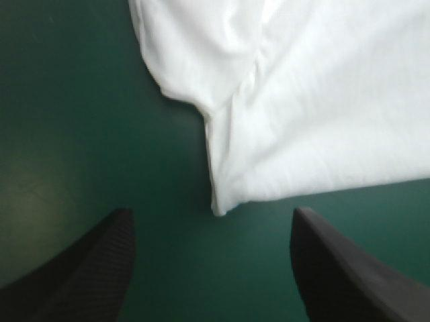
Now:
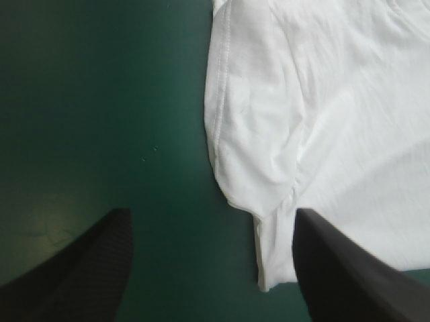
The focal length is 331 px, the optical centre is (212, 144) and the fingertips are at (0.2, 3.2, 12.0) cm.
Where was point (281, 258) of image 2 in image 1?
[239, 167]
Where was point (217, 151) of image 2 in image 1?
[140, 9]
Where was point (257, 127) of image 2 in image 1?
out of view
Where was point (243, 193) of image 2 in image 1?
[182, 73]
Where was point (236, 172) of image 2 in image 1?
[169, 40]
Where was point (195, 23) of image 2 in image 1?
out of view
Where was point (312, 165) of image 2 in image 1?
[285, 31]
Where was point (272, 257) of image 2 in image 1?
[226, 165]
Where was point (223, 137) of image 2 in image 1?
out of view
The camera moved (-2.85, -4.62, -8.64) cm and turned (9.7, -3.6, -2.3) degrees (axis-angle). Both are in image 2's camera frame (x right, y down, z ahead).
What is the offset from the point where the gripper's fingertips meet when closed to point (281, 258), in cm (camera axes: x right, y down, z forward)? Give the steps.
In image 1: (239, 167)
Lens distortion: small
With the camera's turn undone = (239, 167) rotated by (-9.7, 3.6, 2.3) degrees = (259, 226)
Parallax in y = 226 - 258 = -32 px
Pixels from centre = 226 - 144 = 82 px
Depth = (focal length * move down - pixels from centre * move ahead) / parallax = (331 * (-4.62) - 82 * (-8.64)) / (-32) = (-1529.22 - (-708.48)) / (-32) = -820.74 / (-32) = 25.6 cm
Right of the camera = (x - centre x) * depth / focal length = (281 - 212) * 25.6 / 331 = 5.3 cm
Down from the camera = (y - centre y) * depth / focal length = (258 - 144) * 25.6 / 331 = 8.8 cm
Offset = (right, down, depth) - fingertips = (5.3, 8.8, 25.6) - (0.2, 3.2, 12.0) = (5.1, 5.6, 13.6) cm
Between the fingers? no
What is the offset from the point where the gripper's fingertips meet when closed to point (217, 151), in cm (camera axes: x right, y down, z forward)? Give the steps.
In image 1: (140, 9)
Lens distortion: small
With the camera's turn undone = (140, 9) rotated by (-9.7, 3.6, 2.3) degrees = (169, 70)
Parallax in y = 70 - 151 = -81 px
Pixels from centre = 70 - 144 = -74 px
Depth = (focal length * move down - pixels from centre * move ahead) / parallax = (331 * (-4.62) - (-74) * (-8.64)) / (-81) = (-1529.22 - 639.36) / (-81) = -2168.58 / (-81) = 26.8 cm
Right of the camera = (x - centre x) * depth / focal length = (217 - 212) * 26.8 / 331 = 0.4 cm
Down from the camera = (y - centre y) * depth / focal length = (151 - 144) * 26.8 / 331 = 0.6 cm
Offset = (right, down, depth) - fingertips = (0.4, 0.6, 26.8) - (0.2, 3.2, 12.0) = (0.2, -2.6, 14.8) cm
Between the fingers? no
